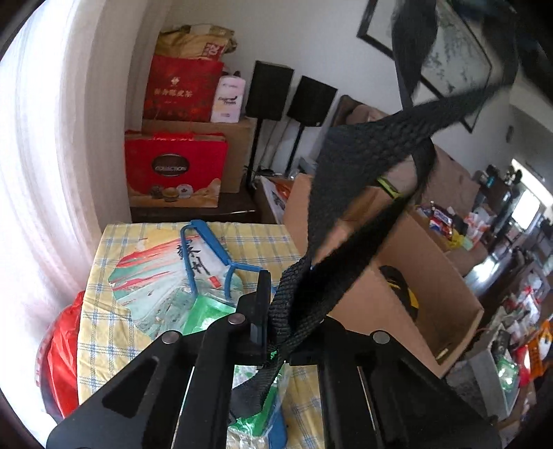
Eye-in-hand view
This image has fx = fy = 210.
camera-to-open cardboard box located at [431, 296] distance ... 331 millimeters
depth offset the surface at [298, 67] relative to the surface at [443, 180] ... -381 millimeters
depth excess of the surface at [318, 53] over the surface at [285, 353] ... 744 millimeters
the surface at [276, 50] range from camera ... 770 millimeters
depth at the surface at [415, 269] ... 377 millimeters
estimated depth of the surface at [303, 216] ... 371 millimeters
